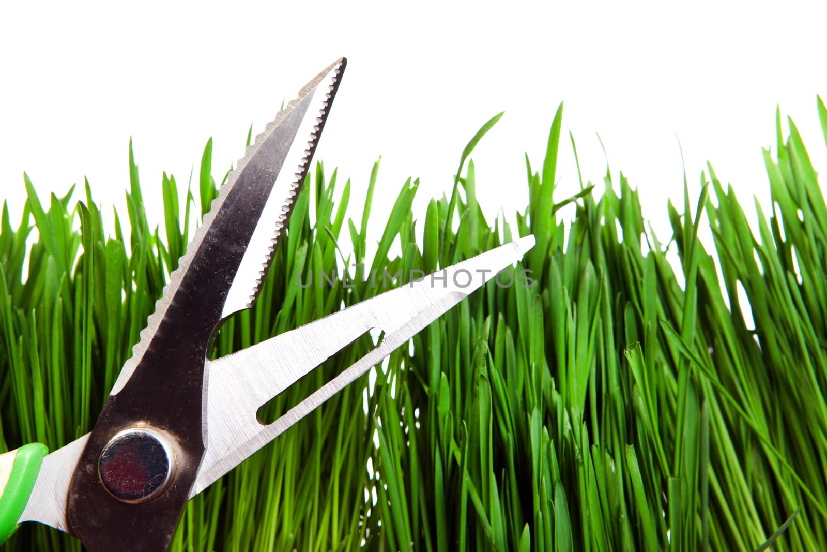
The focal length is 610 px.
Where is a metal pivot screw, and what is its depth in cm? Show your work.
Location: (136, 465)
Opposite edges: (106, 489), (167, 440)
Span in pixels = sqrt((167 - 106)^2 + (489 - 440)^2) = 78 px
Physical span: about 1.3 cm
Distance = focal length * physical span / span in pixels = 610 * 1.3 / 78 = 10.2 cm
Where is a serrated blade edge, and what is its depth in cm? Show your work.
Location: (209, 222)
Opposite edges: (109, 393), (342, 58)
Span in pixels = sqrt((342 - 109)^2 + (393 - 58)^2) = 408 px
Physical span: about 6.9 cm
Distance = focal length * physical span / span in pixels = 610 * 6.9 / 408 = 10.3 cm
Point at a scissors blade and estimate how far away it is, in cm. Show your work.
Location: (175, 313)
Opposite edges: (70, 531), (337, 61)
Span in pixels = sqrt((337 - 70)^2 + (531 - 61)^2) = 541 px
Physical span: about 9.1 cm
Distance = focal length * physical span / span in pixels = 610 * 9.1 / 541 = 10.3 cm
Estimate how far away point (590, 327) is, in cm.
13.7
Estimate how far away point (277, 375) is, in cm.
10.5
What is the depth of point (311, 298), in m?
0.134
